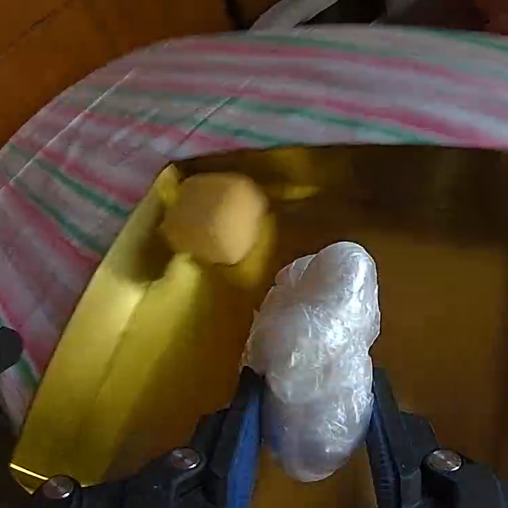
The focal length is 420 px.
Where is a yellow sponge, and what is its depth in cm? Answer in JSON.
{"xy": [216, 225], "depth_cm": 27.8}
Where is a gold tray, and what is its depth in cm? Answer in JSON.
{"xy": [452, 310], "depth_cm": 23.1}
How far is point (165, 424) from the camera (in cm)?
24.4
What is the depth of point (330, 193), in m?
0.288
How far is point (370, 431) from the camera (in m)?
0.094
